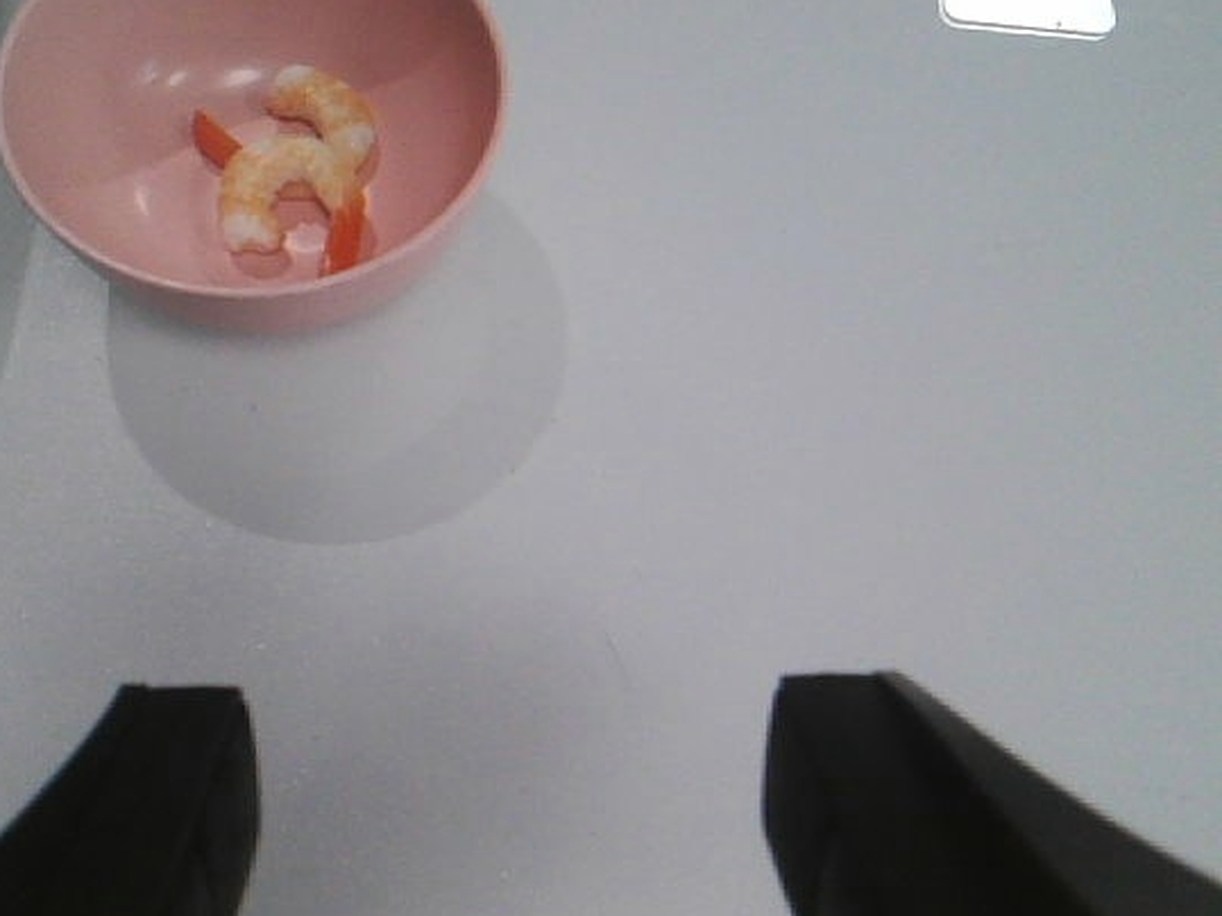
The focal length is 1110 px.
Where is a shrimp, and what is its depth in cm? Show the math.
Position in the image: (311, 96)
Endpoints: (276, 74), (372, 142)
Size in pixels = √((372 - 276)² + (142 - 74)²) = 118 px
Physical size ≈ 3.7 cm
Depth = focal length · physical size / size in pixels = 1110 · 3.7 / 118 = 34.8 cm
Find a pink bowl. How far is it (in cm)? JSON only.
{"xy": [141, 35], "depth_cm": 32.9}
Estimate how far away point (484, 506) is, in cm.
31.9
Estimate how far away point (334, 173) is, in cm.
33.5
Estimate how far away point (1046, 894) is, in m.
0.076
